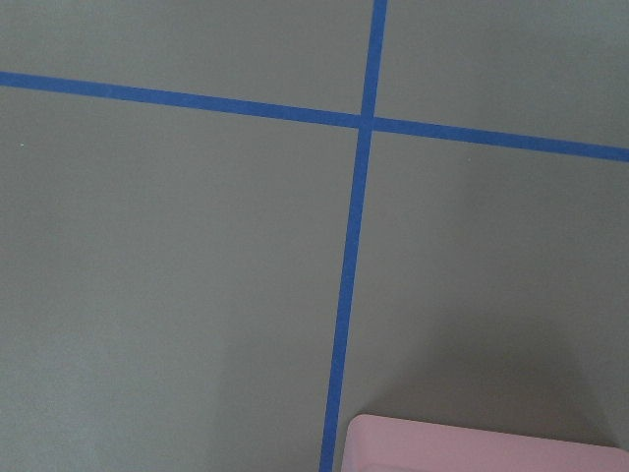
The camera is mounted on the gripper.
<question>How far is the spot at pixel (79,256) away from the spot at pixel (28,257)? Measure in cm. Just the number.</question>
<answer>3.7</answer>
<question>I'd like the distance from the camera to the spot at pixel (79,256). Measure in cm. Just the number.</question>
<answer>33.6</answer>
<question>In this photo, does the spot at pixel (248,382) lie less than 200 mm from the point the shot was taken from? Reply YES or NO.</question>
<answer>NO</answer>
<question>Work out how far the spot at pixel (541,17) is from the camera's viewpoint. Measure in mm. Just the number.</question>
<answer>336</answer>
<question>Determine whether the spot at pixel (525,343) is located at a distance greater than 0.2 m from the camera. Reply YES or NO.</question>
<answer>YES</answer>
